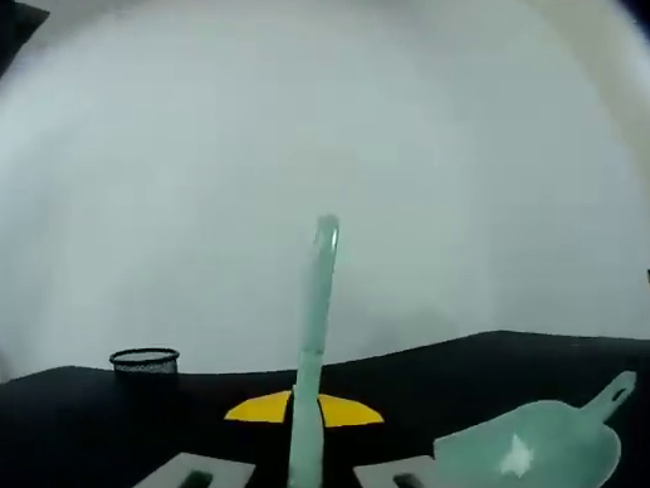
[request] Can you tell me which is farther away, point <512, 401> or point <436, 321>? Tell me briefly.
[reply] Point <436, 321> is the more distant one.
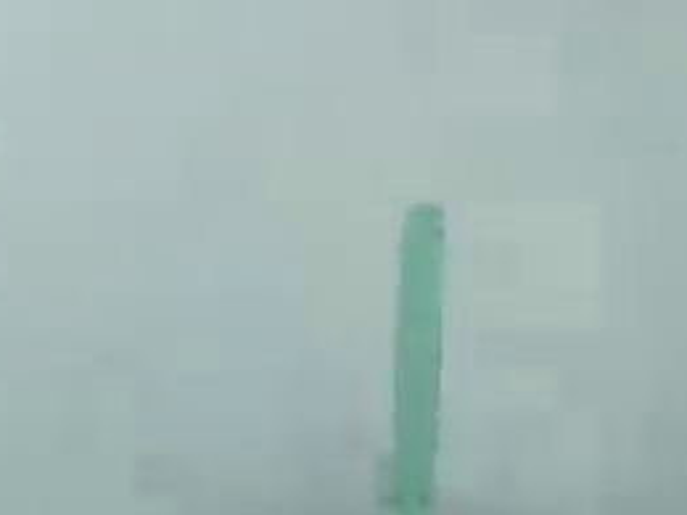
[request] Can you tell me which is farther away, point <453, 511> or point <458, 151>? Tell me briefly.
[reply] Point <458, 151> is the more distant one.
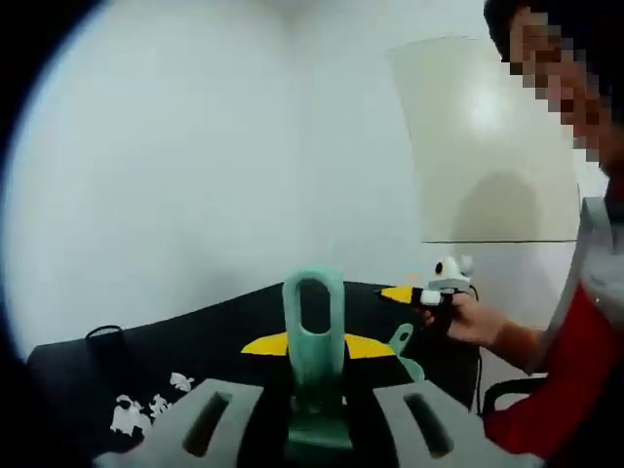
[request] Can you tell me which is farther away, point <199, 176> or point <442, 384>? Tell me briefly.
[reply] Point <199, 176> is the more distant one.
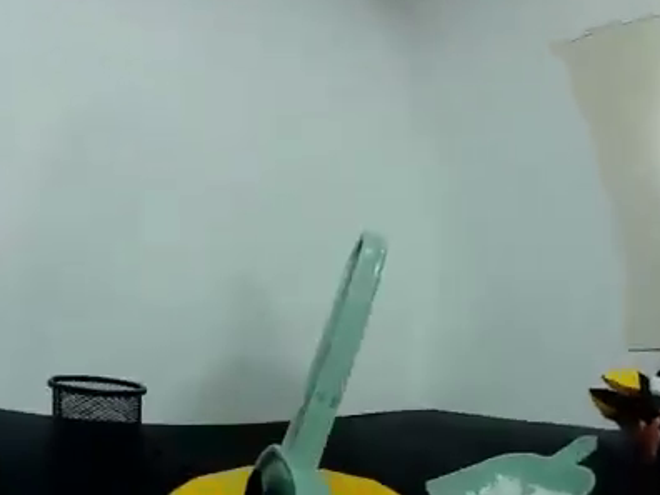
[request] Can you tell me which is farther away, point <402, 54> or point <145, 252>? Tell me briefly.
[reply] Point <402, 54> is the more distant one.
